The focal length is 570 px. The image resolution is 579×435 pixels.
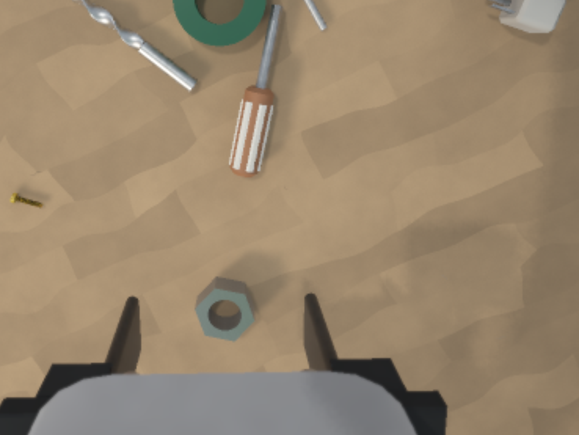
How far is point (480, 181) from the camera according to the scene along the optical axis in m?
0.42

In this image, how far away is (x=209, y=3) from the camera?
36.9 cm

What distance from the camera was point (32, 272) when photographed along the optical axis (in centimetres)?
42.2

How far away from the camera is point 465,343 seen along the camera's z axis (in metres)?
0.46

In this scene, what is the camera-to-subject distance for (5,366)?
1.462 ft

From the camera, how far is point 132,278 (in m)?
0.43

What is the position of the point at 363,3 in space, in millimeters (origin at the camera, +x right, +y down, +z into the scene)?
(49, -142, 377)

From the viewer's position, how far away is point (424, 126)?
1.334ft

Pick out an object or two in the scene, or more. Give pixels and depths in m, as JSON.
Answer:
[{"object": "charger", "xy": [529, 7], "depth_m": 0.355}, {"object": "bolt", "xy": [24, 200], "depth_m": 0.398}, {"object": "screwdriver", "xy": [256, 109], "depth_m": 0.374}, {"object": "nut", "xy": [220, 322], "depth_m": 0.434}]

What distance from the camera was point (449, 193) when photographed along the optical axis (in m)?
0.42

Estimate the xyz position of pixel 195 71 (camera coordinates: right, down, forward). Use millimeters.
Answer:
(-65, -101, 382)
